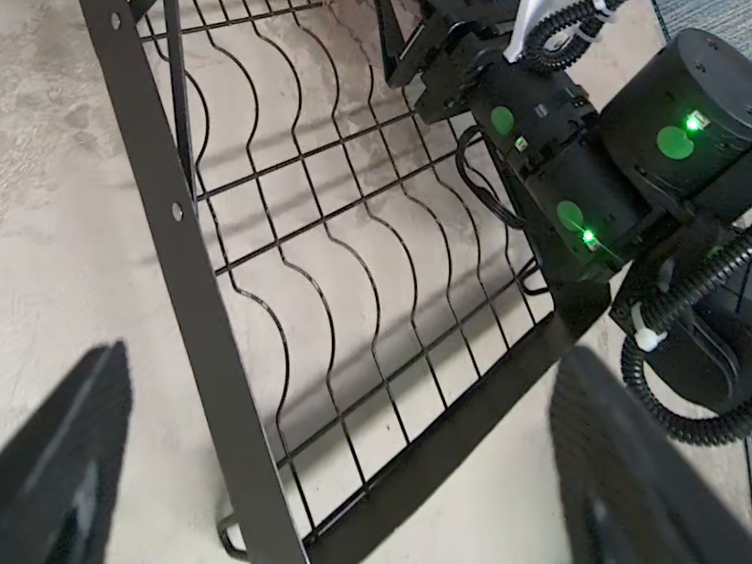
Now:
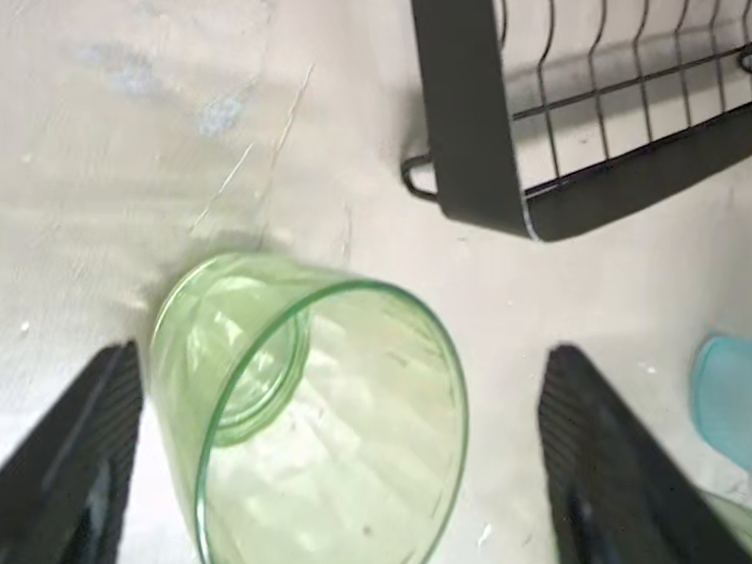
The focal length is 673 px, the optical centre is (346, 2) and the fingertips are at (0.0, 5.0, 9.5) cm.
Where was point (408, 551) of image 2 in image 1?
out of view
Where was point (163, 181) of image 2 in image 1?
out of view
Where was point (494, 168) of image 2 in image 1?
[276, 522]
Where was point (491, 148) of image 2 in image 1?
[269, 503]
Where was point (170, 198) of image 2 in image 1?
out of view
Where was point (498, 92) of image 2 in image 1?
[262, 447]
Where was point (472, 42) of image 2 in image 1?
[235, 410]
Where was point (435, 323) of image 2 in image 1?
out of view
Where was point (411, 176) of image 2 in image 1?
[228, 535]
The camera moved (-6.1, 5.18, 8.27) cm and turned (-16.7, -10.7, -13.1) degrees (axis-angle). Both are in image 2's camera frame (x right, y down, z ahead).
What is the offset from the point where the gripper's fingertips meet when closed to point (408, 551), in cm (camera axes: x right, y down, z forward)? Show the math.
Same point in image 1: out of view, so can't triangulate
Depth by eye ≈ 19.3 cm
Right of the camera ≈ 1.8 cm
Down from the camera ≈ 14.8 cm
From the fingertips = (right, down, depth) − fingertips = (1.8, 14.8, 19.3) − (0.0, 5.0, 9.5) = (1.8, 9.8, 9.8) cm
Is that point where the fingertips would close? no
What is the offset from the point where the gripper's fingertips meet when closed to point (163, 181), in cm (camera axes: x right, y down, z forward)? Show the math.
Same point in image 1: out of view, so can't triangulate
Depth by eye ≈ 25.0 cm
Right of the camera ≈ -6.8 cm
Down from the camera ≈ 6.2 cm
From the fingertips = (right, down, depth) − fingertips = (-6.8, 6.2, 25.0) − (0.0, 5.0, 9.5) = (-6.8, 1.2, 15.5) cm
Is that point where the fingertips would close? no
